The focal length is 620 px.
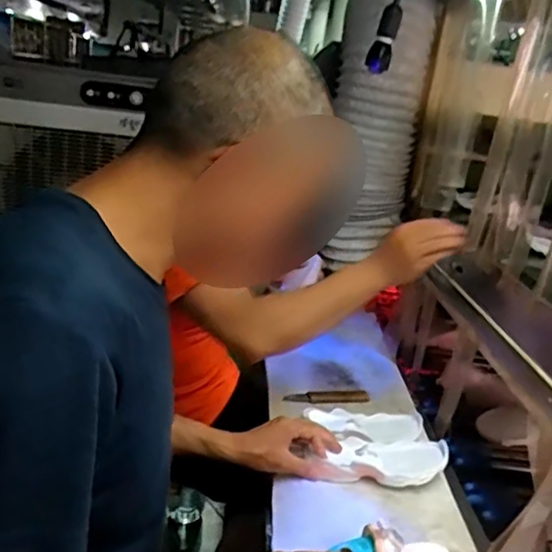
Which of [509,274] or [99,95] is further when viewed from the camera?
[99,95]

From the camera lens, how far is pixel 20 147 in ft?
6.28

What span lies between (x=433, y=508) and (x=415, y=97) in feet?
3.08

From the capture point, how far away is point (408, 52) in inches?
55.21

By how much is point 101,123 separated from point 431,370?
122.3cm

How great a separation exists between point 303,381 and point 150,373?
67.4 centimetres

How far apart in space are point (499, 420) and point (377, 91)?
756mm

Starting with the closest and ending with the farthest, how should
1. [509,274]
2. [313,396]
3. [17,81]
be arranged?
[509,274] < [313,396] < [17,81]

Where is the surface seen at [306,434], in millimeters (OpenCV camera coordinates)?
(45, 231, 907)

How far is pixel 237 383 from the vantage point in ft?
4.26

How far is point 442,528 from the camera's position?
0.85m

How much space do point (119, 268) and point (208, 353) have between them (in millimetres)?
724

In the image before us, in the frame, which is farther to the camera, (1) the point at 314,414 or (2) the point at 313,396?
(2) the point at 313,396

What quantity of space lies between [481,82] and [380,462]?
2.525 feet

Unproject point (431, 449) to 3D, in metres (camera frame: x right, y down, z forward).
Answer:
(0.241, 0.270, 0.968)

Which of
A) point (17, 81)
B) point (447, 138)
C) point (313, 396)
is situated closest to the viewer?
point (313, 396)

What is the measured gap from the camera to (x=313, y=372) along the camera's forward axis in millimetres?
1251

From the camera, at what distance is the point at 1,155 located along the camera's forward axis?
76.88 inches

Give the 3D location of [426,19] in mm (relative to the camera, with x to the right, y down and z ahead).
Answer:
(342, -582, 1401)

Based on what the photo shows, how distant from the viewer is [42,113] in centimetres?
181.2

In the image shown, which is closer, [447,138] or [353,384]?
[353,384]

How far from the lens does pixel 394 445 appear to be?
99.2 centimetres

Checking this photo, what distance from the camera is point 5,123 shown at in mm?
1822
